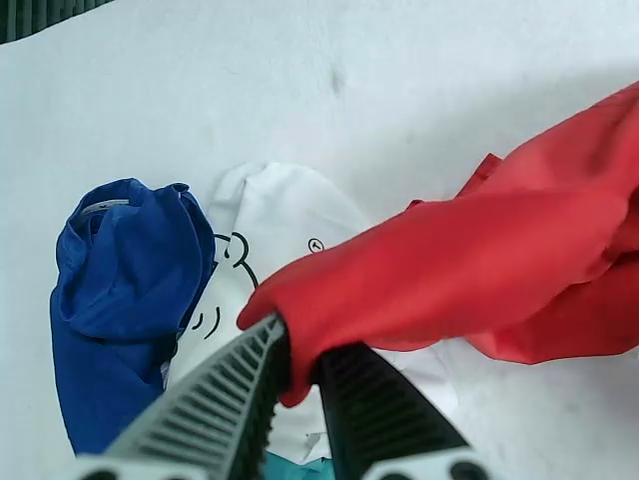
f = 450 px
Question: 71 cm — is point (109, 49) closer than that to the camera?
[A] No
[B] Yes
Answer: B

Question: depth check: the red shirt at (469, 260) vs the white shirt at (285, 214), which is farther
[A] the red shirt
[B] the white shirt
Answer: B

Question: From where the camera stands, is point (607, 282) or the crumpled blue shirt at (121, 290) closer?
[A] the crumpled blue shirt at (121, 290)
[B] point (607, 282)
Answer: B

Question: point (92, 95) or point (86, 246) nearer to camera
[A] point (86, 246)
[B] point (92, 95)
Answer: A

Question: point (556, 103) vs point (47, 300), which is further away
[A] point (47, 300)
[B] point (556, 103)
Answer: A

